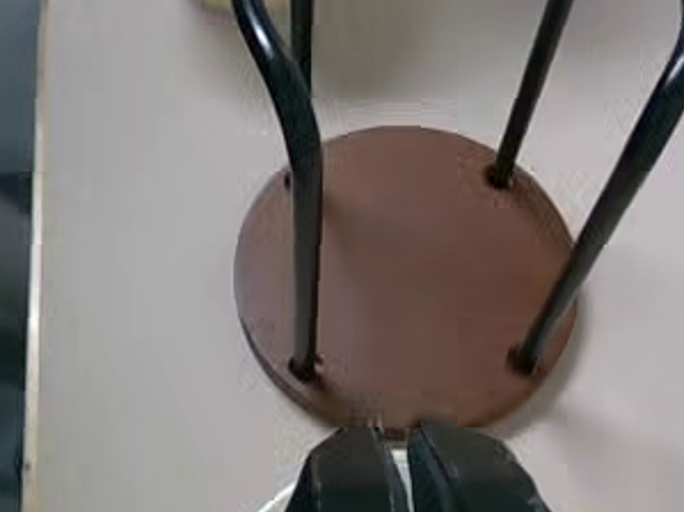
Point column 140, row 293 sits 10.7 in from the camera.
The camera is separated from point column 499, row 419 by 10.0 in.
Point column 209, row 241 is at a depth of 11.1 in.
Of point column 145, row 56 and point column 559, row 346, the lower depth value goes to point column 559, row 346.
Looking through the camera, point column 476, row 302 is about 10.5 in away.
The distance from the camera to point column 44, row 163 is 11.6 in.
